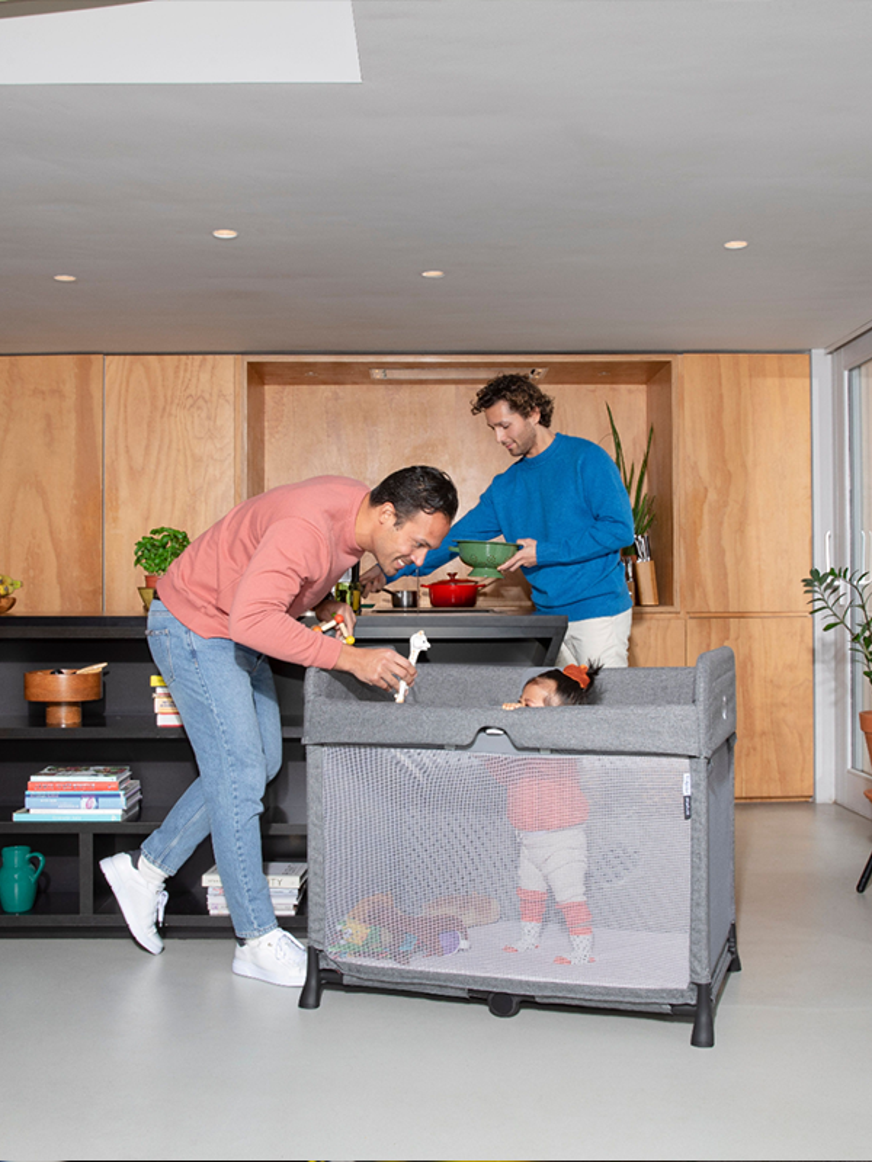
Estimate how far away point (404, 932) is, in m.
2.38
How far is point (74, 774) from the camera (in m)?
3.07
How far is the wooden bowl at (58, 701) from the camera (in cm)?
309.4
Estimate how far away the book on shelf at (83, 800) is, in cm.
304.9
